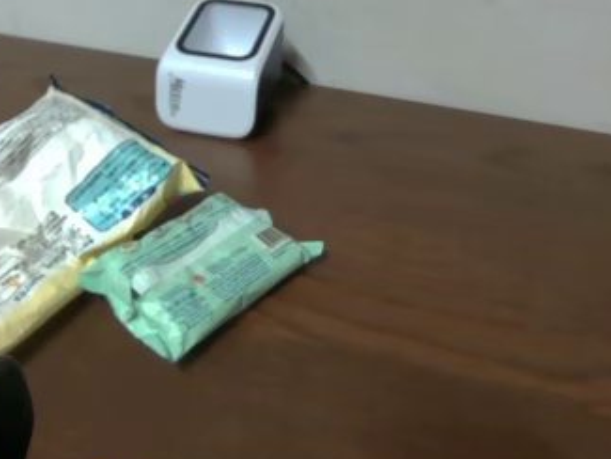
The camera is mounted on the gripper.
> Tell me how much farther the gripper must advance to line up with the green packet @ (179, 279). Measure in centimetres.
19.7cm
> hmm, the green packet @ (179, 279)... left of my hand or right?
Left
